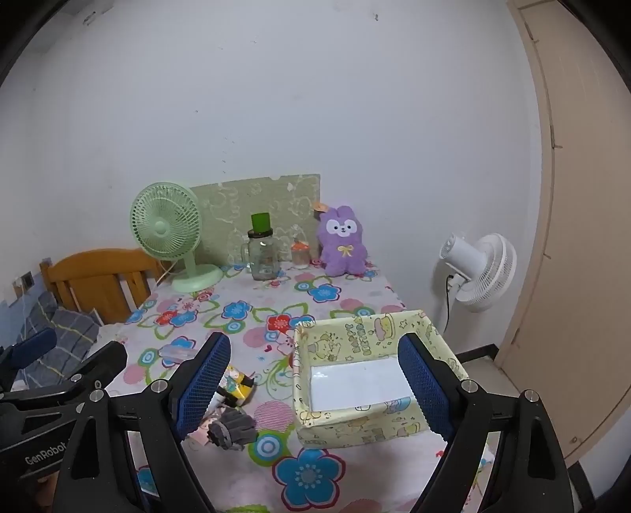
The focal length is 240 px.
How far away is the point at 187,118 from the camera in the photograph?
23.33 inches

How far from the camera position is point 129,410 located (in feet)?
0.17

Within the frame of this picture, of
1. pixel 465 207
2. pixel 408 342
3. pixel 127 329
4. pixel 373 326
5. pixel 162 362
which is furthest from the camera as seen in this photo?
pixel 465 207

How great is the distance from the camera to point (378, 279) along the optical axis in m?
0.66

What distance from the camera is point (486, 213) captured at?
2.594 ft

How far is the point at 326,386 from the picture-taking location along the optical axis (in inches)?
12.94

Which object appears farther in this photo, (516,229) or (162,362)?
(516,229)

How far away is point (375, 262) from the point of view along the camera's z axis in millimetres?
844

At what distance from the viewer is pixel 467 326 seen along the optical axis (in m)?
1.04

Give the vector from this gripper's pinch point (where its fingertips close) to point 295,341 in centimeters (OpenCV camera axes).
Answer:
(-2.3, 5.2, 16.9)

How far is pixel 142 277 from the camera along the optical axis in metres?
0.77

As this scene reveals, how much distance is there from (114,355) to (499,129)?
3.951 feet

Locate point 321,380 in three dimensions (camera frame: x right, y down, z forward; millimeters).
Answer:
(12, 164, 339)

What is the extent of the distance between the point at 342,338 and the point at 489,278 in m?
0.57

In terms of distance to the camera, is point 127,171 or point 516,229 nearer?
point 127,171

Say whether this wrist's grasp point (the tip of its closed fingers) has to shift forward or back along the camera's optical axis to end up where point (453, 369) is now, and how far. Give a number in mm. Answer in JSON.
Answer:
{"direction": "forward", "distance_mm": 108}

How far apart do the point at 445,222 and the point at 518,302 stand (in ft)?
2.29

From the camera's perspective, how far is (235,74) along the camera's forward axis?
54.8 cm

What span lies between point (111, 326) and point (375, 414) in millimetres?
856

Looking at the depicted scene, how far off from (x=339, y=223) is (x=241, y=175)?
342 mm

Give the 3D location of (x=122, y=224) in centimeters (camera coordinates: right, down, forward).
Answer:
(-72.5, -17.6, 70.1)

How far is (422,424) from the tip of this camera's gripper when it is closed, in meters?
0.22

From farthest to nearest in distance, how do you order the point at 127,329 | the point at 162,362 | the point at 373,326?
1. the point at 127,329
2. the point at 162,362
3. the point at 373,326

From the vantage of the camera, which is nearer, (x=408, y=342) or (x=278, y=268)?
(x=408, y=342)

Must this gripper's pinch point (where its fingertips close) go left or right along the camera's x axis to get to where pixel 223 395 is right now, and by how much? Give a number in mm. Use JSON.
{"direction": "left", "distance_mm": 130}

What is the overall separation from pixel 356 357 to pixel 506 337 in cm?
124.1

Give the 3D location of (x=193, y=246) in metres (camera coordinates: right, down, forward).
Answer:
(-0.316, -0.064, 0.586)
